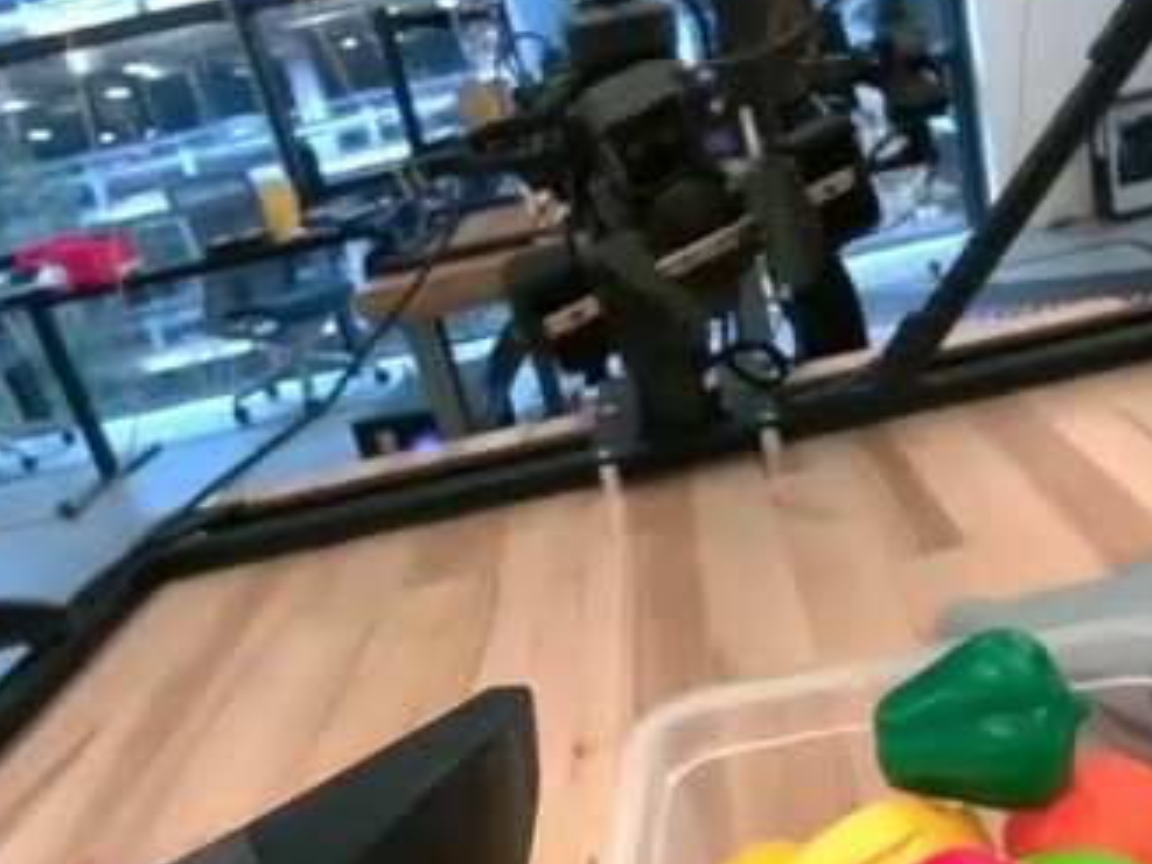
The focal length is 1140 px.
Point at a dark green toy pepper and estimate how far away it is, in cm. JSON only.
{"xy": [985, 715], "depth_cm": 29.0}
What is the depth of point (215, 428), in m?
4.436
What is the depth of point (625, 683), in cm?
50.1
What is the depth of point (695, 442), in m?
0.750
